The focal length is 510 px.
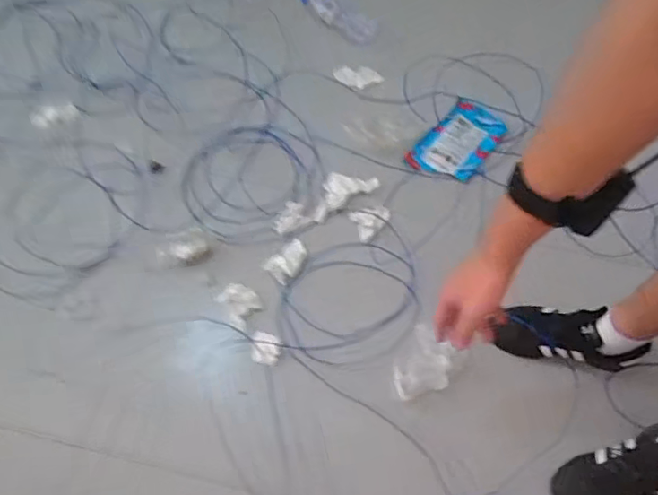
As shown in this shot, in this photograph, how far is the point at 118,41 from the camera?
52.25 inches

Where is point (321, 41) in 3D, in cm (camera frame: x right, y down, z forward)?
(-2.0, -55.1, 138.7)

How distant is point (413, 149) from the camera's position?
120.3 cm

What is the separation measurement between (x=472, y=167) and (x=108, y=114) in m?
0.872

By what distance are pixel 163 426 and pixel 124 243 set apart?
15.61 inches

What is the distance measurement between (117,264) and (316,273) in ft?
1.347

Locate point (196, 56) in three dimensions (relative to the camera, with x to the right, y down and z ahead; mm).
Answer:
(-341, -491, 1335)

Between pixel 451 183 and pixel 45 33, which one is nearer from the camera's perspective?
pixel 451 183

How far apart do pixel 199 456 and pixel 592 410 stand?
757mm

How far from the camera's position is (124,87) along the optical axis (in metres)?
1.236

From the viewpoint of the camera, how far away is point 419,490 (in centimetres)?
90.8

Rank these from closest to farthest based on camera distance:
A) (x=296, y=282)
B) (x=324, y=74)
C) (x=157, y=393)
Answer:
(x=157, y=393) → (x=296, y=282) → (x=324, y=74)

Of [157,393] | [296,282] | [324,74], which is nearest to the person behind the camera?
[157,393]

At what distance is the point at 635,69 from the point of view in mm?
335

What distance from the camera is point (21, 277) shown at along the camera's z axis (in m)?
1.055

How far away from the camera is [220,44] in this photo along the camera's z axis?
4.501 feet

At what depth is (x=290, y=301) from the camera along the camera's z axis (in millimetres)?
1051

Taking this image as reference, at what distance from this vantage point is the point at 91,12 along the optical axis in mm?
1366

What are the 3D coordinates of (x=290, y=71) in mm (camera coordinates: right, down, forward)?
(-98, -452, 1327)

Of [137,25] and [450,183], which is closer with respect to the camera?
[450,183]

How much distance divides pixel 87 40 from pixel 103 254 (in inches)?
26.19

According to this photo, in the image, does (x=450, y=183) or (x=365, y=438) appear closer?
(x=365, y=438)

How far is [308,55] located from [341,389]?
2.816 ft
